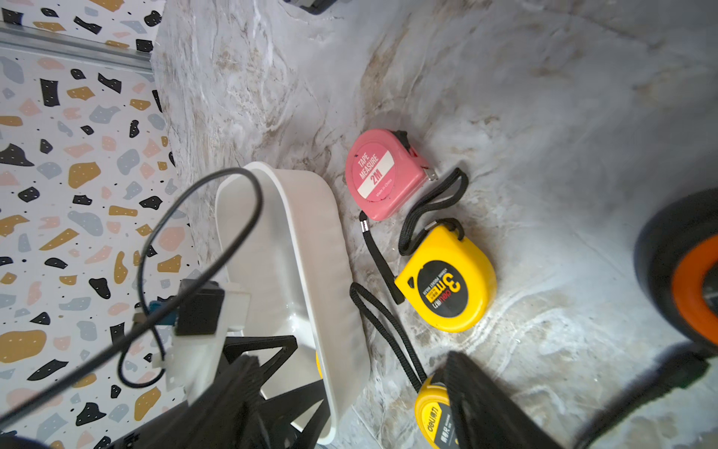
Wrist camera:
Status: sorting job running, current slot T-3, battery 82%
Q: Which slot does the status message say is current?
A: T-3
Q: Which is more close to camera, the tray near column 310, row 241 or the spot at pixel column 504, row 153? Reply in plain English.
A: It looks like the spot at pixel column 504, row 153 is nearer.
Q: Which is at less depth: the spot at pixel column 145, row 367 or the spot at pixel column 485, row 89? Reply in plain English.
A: The spot at pixel column 485, row 89, by the look of it.
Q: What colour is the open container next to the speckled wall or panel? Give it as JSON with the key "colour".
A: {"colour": "white"}
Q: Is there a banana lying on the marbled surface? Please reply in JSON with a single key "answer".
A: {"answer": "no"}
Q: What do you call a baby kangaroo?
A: A joey
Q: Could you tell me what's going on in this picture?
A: Several tape measures lie on a grey marbled surface beside a white container, with parts of a gripper in the foreground.
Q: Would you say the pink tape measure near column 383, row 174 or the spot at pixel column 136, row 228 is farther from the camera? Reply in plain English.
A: The spot at pixel column 136, row 228 is further away.
